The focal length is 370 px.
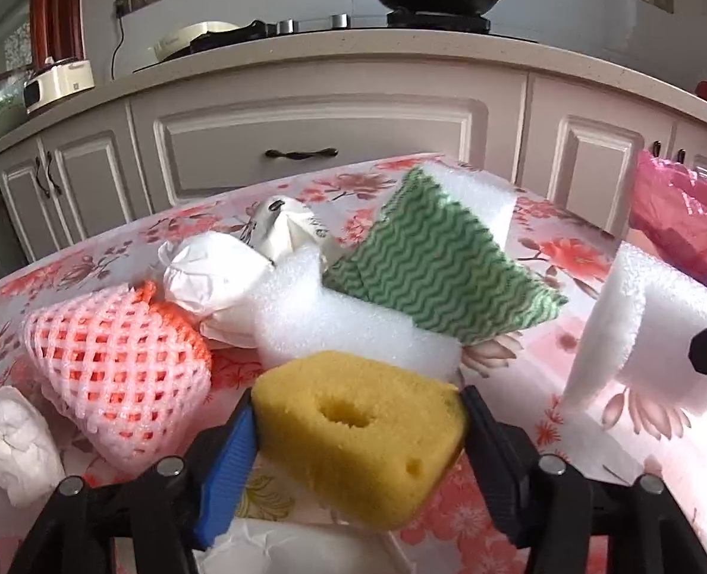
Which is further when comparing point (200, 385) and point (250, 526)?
point (200, 385)

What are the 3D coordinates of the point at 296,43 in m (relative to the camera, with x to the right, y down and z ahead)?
(-0.088, -0.373, 0.465)

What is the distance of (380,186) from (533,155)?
0.298 m

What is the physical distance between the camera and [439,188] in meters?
0.177

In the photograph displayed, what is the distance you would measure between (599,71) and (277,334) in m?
0.577

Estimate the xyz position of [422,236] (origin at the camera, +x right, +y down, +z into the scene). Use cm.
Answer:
(3.5, -2.6, 18.3)

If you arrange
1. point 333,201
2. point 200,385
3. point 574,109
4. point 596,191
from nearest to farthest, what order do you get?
point 200,385
point 333,201
point 574,109
point 596,191

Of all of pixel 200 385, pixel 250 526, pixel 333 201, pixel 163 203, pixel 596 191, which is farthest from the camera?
pixel 163 203

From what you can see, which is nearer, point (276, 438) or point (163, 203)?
point (276, 438)

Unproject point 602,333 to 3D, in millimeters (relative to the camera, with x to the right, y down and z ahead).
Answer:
(88, 15, 108)

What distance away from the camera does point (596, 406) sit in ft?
0.532

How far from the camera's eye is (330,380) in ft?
0.376

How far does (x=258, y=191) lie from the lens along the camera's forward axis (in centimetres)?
42.5

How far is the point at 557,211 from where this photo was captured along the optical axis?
1.207ft

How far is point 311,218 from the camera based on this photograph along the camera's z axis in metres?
0.260

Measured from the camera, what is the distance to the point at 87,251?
337 mm

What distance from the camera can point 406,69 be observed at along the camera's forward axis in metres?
0.486

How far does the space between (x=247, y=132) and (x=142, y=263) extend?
1.259ft

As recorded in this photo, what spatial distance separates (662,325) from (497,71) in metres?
0.501

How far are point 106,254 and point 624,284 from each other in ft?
1.401

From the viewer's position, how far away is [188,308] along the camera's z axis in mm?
151

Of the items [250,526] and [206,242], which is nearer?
[250,526]

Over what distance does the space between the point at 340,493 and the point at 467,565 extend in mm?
74
